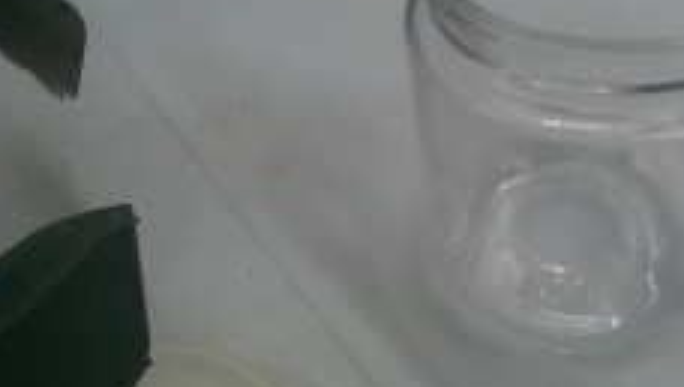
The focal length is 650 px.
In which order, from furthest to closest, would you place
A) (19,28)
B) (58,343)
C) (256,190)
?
1. (256,190)
2. (19,28)
3. (58,343)

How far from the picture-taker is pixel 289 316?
0.205 m

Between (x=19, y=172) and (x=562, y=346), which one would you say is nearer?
(x=562, y=346)

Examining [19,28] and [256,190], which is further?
[256,190]

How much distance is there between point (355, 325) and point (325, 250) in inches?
1.21

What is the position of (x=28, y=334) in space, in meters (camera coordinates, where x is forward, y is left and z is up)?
(0.070, 0.032, -0.014)

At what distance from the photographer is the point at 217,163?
254 mm

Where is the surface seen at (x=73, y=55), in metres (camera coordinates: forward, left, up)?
(0.172, 0.067, 0.035)

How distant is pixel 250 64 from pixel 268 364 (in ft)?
0.475

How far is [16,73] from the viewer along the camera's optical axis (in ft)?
1.028

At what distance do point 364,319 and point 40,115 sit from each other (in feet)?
0.583

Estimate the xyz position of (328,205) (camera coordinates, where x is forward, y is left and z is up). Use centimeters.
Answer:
(23.2, 0.4, -0.4)

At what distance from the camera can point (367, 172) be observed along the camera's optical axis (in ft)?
0.784

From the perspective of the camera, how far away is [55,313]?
0.244 feet

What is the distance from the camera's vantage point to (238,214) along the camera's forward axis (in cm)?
23.6

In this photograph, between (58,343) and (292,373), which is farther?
(292,373)

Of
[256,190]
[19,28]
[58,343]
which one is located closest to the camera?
[58,343]

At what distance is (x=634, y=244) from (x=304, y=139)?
0.127 m

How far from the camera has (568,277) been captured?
19.6cm

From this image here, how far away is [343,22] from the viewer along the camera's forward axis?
0.988ft

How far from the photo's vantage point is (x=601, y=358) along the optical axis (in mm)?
178

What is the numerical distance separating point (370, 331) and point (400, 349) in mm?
11

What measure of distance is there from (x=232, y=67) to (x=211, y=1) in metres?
0.056
